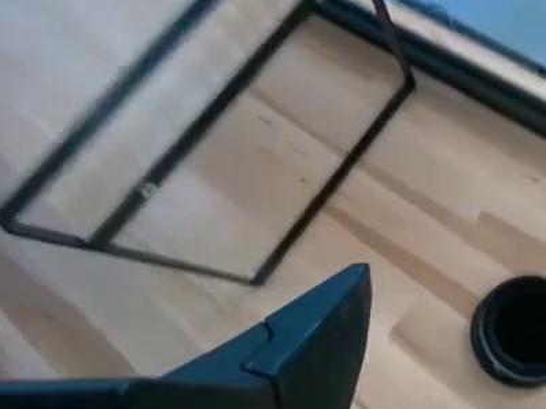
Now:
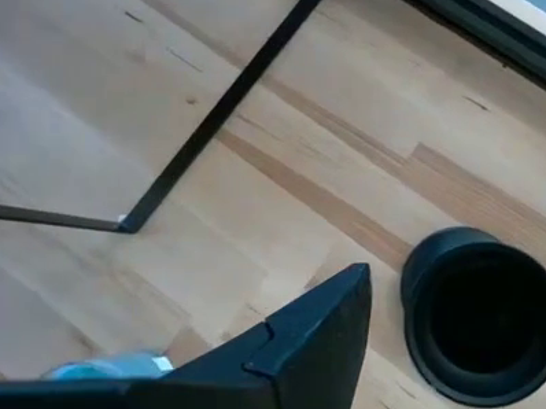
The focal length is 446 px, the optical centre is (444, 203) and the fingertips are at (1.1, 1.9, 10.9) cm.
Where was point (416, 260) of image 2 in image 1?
[481, 307]
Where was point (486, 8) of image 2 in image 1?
[533, 101]
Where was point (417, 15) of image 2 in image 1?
[481, 108]
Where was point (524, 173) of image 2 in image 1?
out of view
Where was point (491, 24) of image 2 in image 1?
[538, 112]
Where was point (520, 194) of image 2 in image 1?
out of view
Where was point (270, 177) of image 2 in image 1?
[364, 241]
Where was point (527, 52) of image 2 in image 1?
out of view
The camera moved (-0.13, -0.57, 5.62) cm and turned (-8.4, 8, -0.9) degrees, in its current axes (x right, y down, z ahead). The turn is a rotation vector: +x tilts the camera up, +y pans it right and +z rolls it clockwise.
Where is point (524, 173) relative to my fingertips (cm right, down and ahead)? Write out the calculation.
In image 1: out of view, so can't triangulate
Estimated depth ~ 26.9 cm
Right of the camera = (x - centre x) * depth / focal length = (524 - 444) * 26.9 / 446 = 4.8 cm
Down from the camera = (y - centre y) * depth / focal length = (173 - 203) * 26.9 / 446 = -1.8 cm
Offset = (right, down, depth) - fingertips = (4.8, -1.8, 26.9) - (1.1, 1.9, 10.9) = (3.7, -3.7, 16.0) cm
Between the fingers? no
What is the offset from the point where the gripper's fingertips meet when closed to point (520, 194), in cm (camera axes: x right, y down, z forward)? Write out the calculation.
In image 1: out of view, so can't triangulate
Estimated depth ~ 26.7 cm
Right of the camera = (x - centre x) * depth / focal length = (520 - 444) * 26.7 / 446 = 4.5 cm
Down from the camera = (y - centre y) * depth / focal length = (194 - 203) * 26.7 / 446 = -0.5 cm
Offset = (right, down, depth) - fingertips = (4.5, -0.5, 26.7) - (1.1, 1.9, 10.9) = (3.4, -2.4, 15.8) cm
Between the fingers? no
